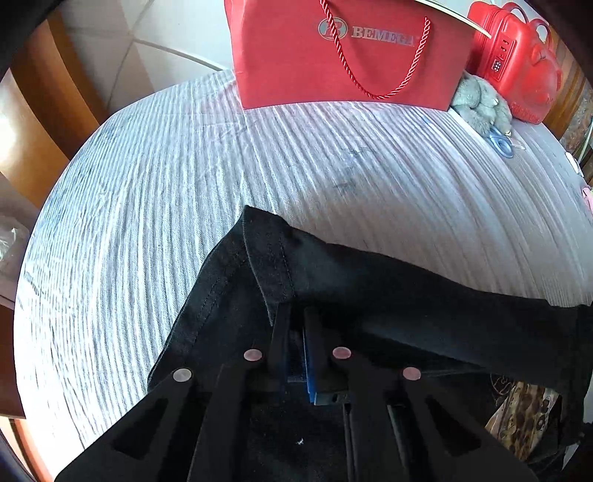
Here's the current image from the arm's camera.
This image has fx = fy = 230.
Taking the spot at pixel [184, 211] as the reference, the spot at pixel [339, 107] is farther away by 4.7 centimetres.
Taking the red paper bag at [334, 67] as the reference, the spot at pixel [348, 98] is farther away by 4.2 centimetres.
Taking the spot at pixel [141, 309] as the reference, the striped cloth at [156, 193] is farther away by 4.1 centimetres.
